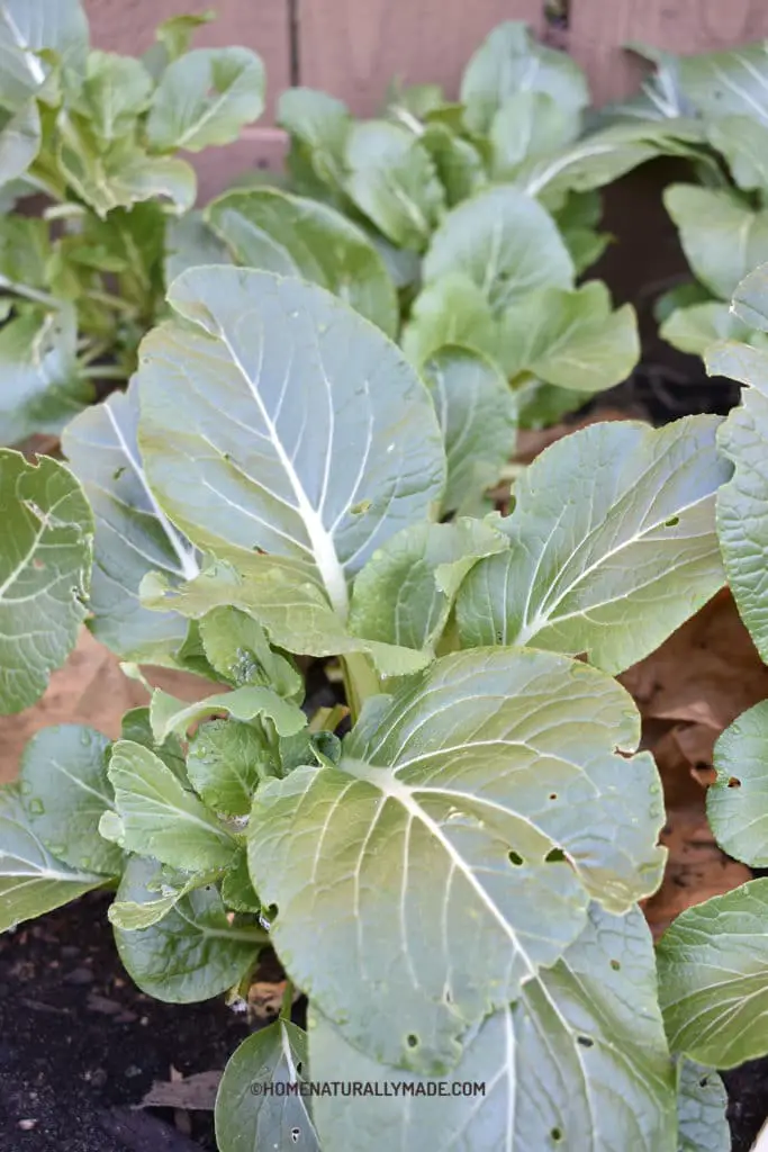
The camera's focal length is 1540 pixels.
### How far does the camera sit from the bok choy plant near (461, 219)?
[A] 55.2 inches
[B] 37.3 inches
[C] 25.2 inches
B

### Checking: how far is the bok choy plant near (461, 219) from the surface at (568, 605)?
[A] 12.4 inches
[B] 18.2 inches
A

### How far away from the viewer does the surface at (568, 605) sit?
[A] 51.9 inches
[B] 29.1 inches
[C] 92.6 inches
B

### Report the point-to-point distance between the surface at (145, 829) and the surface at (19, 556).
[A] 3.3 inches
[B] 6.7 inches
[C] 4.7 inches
B

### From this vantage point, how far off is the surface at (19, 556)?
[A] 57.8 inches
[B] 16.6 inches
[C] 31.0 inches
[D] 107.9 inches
C

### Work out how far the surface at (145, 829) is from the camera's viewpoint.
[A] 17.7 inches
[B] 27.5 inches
B

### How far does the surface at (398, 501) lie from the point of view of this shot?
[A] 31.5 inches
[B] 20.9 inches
A

